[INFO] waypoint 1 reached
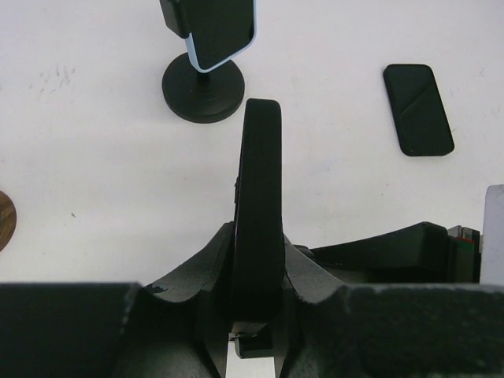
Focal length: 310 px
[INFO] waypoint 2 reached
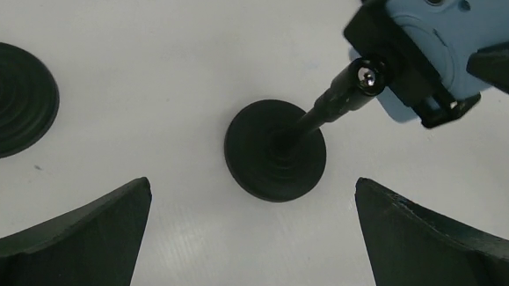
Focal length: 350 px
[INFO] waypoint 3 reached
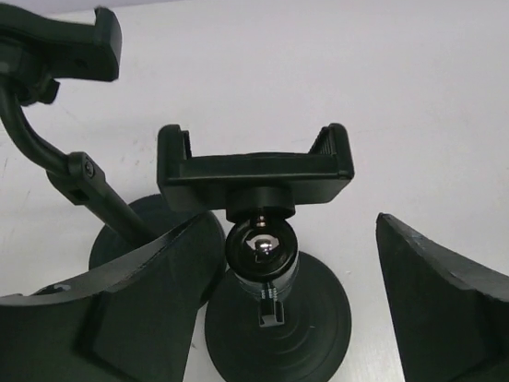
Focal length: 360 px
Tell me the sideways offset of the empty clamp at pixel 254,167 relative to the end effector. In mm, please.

Left by 14 millimeters

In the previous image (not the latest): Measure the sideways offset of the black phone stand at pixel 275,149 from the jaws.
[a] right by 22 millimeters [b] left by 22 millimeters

[a] right by 22 millimeters

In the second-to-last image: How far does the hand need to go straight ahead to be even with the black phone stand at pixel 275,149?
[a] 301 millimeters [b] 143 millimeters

[b] 143 millimeters

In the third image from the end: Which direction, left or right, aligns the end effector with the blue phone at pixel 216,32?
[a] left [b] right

[a] left

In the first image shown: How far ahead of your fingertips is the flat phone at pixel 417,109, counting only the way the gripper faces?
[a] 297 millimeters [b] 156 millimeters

[a] 297 millimeters

